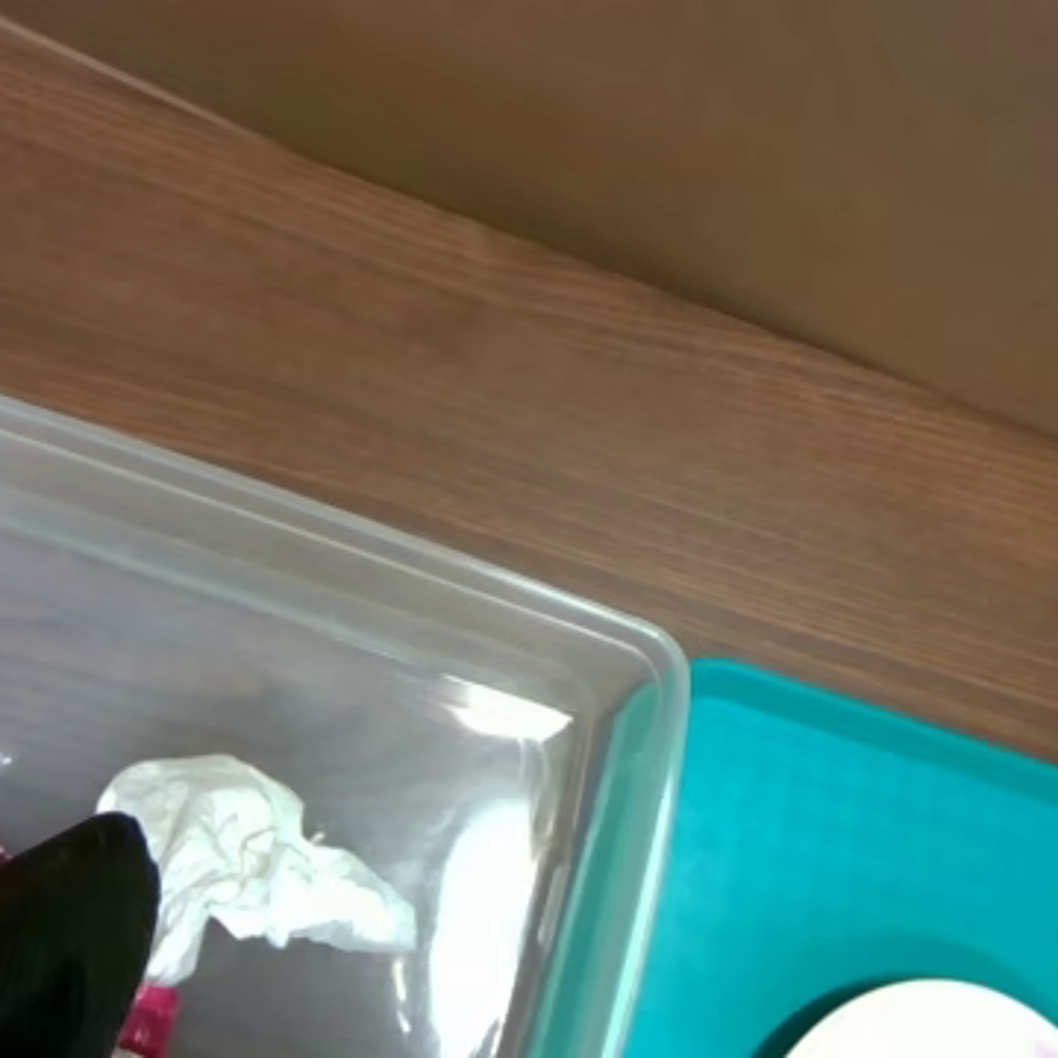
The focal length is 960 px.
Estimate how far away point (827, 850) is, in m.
0.418
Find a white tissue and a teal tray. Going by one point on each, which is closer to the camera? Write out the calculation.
White tissue: at (248, 877), depth ≈ 31.3 cm
Teal tray: at (877, 836), depth ≈ 42.7 cm
Compare the depths: 31.3 < 42.7
Answer: white tissue
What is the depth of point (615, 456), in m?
0.467
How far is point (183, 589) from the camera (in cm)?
38.3
